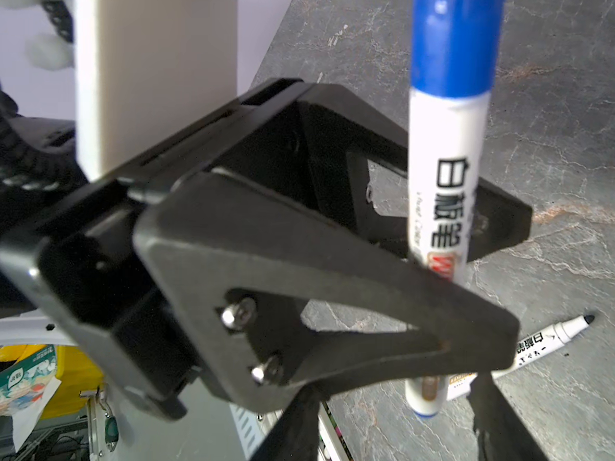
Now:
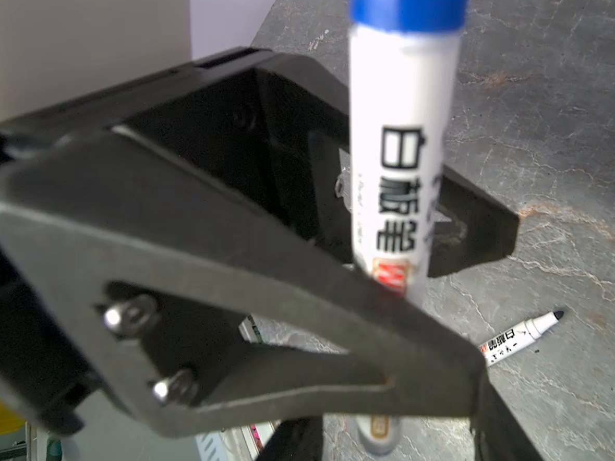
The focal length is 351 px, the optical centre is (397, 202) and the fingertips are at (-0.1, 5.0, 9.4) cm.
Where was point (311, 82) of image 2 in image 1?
[344, 107]
